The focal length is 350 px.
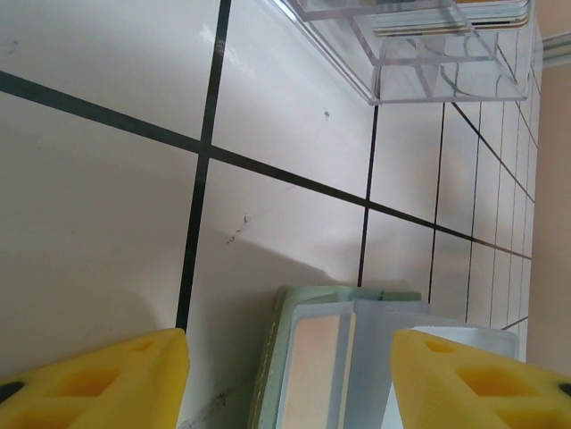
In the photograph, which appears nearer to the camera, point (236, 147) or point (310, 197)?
point (236, 147)

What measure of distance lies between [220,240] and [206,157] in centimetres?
2.6

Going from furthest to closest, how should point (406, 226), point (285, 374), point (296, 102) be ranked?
point (406, 226) > point (296, 102) > point (285, 374)

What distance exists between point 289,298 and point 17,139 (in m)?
0.086

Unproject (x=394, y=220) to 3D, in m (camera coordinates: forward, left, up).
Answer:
(0.204, -0.064, -0.002)

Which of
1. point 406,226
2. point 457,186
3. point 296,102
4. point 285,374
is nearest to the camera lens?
point 285,374

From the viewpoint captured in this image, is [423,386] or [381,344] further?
[381,344]

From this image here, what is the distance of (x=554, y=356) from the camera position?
2.006 feet

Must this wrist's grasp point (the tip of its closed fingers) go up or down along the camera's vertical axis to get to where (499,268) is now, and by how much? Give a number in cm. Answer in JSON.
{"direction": "down", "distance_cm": 2.8}

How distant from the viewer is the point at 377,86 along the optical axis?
0.545 ft

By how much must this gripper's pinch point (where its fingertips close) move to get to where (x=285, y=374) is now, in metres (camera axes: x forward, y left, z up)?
(0.011, 0.001, -0.013)

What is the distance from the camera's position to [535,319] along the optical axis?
2.080 feet

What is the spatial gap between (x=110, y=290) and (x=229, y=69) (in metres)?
0.075

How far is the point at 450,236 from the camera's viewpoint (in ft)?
0.916

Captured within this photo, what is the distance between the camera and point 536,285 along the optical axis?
642 mm

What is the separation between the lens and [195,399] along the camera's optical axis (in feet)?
0.348

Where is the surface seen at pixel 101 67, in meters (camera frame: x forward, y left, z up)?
(0.083, 0.044, 0.036)

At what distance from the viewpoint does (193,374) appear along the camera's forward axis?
0.105 meters

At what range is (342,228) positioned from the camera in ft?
0.535

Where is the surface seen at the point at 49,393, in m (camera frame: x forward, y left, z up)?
(0.062, 0.042, -0.032)

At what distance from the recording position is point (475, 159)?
1.076ft

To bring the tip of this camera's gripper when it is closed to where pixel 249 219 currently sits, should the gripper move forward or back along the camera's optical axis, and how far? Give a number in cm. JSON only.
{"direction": "forward", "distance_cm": 2.6}

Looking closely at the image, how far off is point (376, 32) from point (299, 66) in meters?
0.034

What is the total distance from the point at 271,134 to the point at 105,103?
2.26 inches

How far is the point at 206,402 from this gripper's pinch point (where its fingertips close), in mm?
38

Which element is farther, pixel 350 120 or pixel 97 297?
pixel 350 120

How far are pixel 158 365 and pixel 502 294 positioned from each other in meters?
0.478
